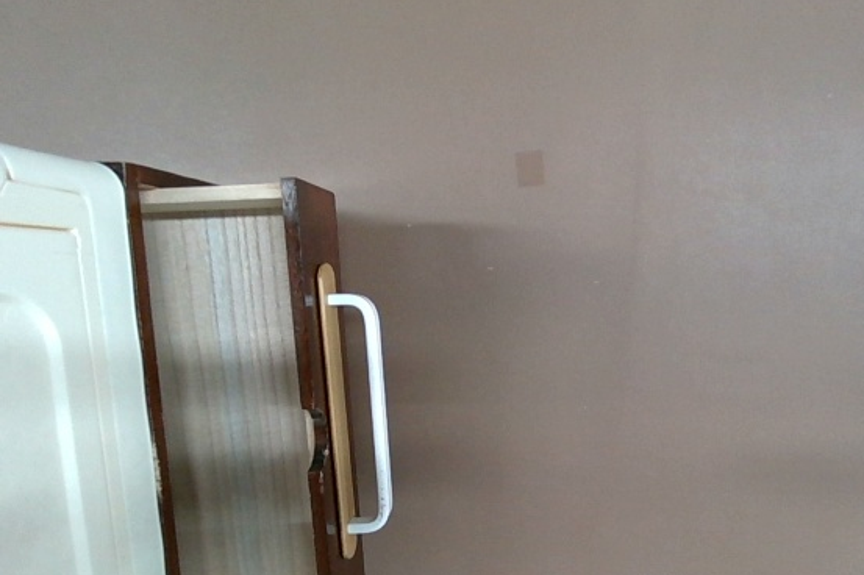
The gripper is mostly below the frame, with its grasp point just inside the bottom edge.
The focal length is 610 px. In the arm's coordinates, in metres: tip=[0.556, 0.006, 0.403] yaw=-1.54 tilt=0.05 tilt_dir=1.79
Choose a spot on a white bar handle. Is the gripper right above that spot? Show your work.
White bar handle: pixel (360, 524)
Spot straight below the gripper: (509, 348)
Error right in the image ≈ -0.102 m
Error up in the image ≈ -0.103 m
Image right, in the arm's axes = (cos(yaw), sin(yaw)) = (cos(-1.54), sin(-1.54)) = (0.031, -1.000)
Image up, in the arm's axes = (-sin(yaw), cos(yaw)) = (1.000, 0.031)
Move = error right * image right + error up * image up = -0.102 * (0.031, -1.000) + (-0.103) * (1.000, 0.031) = (-0.106, 0.099) m
Target = tip + move = (0.556, 0.006) + (-0.106, 0.099) = (0.450, 0.105) m
Length of the move = sqrt((-0.106)^2 + 0.099^2) = 0.145 m
Lined up (within 0.02 m)? 0.145 >= 0.02, so no
